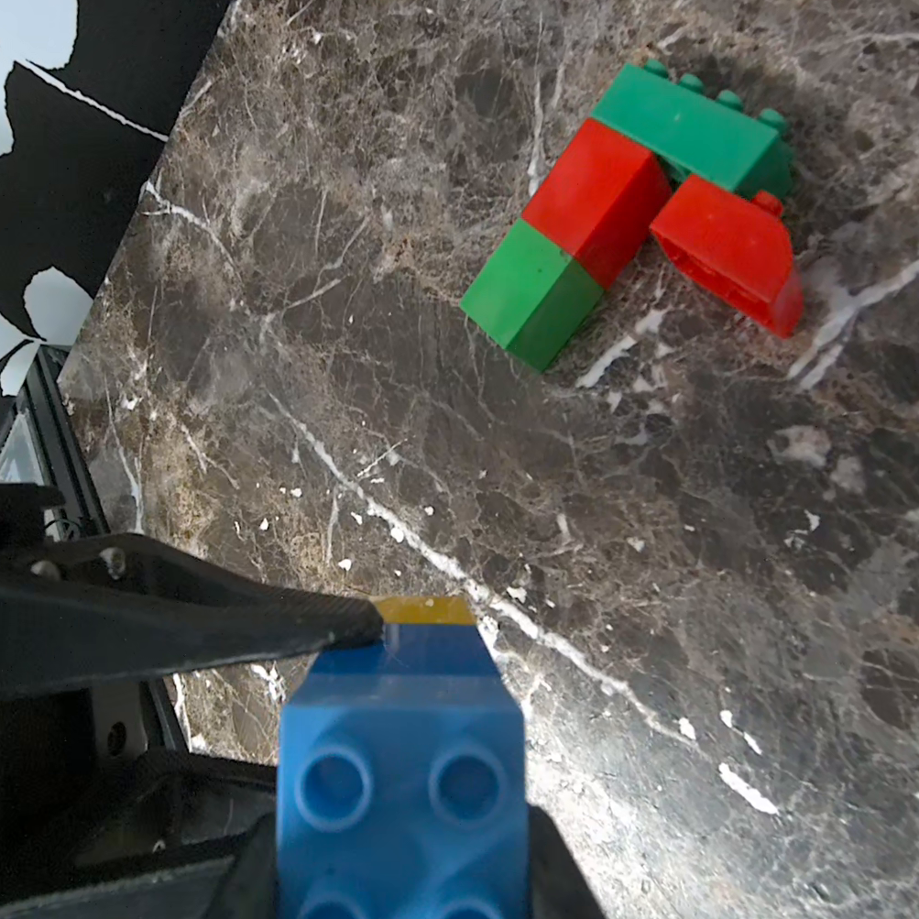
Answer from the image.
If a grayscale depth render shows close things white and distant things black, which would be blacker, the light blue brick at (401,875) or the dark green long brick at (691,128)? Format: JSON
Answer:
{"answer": "the dark green long brick"}
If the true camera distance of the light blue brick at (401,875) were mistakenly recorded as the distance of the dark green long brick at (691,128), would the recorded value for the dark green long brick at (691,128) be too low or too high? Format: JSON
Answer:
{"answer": "too low"}
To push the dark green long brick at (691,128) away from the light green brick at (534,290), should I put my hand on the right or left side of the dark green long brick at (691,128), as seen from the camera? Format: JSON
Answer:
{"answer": "left"}
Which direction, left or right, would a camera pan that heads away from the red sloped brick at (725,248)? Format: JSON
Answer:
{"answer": "left"}
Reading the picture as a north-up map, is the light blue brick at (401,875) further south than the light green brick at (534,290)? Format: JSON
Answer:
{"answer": "yes"}
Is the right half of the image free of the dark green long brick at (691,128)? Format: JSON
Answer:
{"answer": "no"}
